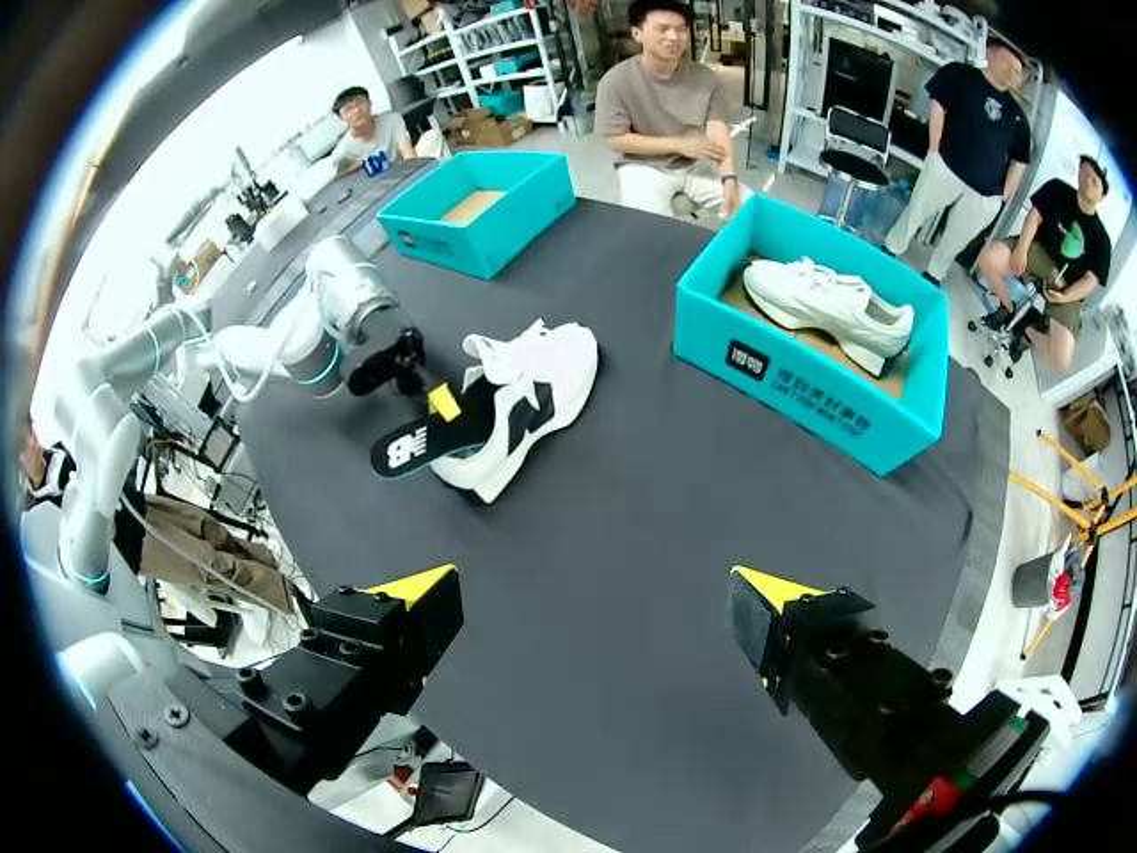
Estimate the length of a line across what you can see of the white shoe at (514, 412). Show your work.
Actual span ≈ 25.4 cm
Edges: (490, 501), (540, 321)
Span in the image = √((540 - 490)² + (501 - 321)²) = 187 px
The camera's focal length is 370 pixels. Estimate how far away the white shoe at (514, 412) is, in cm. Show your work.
Distance from the camera = focal length · actual span / span in the image = 370 · 25.4 / 187 = 50.3 cm
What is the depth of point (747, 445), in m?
0.47
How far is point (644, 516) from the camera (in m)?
0.45
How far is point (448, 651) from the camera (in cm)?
41.4
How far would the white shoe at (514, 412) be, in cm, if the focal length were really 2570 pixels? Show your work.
Distance from the camera = focal length · actual span / span in the image = 2570 · 25.4 / 187 = 349.1 cm
